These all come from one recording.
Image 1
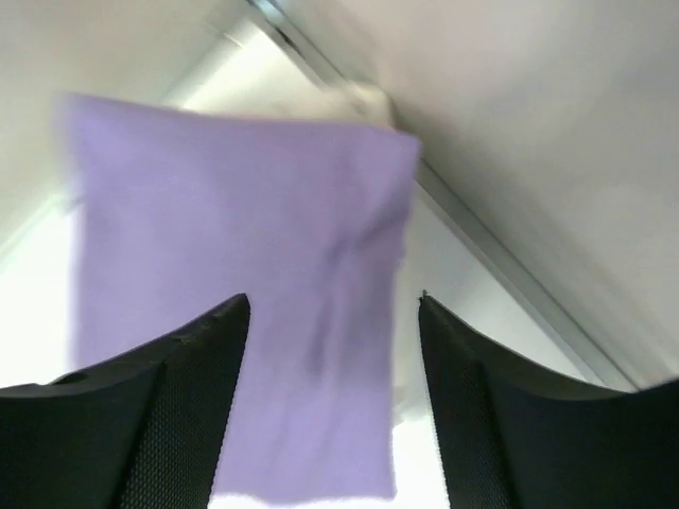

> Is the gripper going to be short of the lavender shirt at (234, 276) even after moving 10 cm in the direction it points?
No
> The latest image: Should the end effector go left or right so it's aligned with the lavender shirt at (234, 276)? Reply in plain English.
The lavender shirt at (234, 276) is positioned to the gripper's left.
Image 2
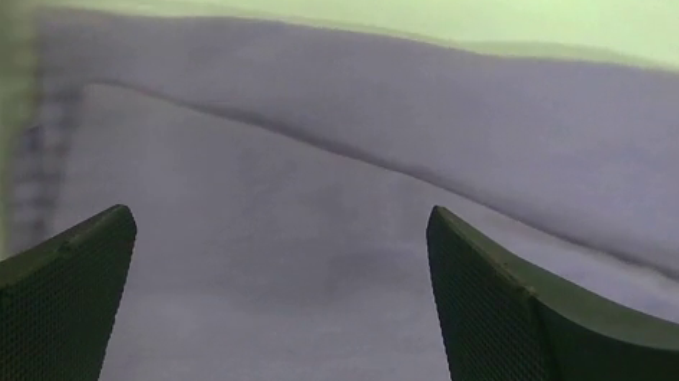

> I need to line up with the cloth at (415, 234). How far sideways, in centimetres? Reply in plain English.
Measured sideways from the fingers, the position of the cloth at (415, 234) is 6.1 cm right.
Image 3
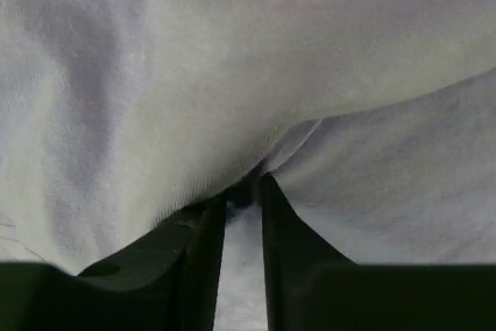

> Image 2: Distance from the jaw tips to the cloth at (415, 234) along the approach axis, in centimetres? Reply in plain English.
Looking down the gripper's axis, the fingertips are behind the cloth at (415, 234) by 6.1 cm.
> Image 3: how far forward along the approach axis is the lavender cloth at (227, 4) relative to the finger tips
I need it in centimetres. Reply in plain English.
The lavender cloth at (227, 4) lies ahead of the gripper tips, along the gripper axis, by 2.9 cm.
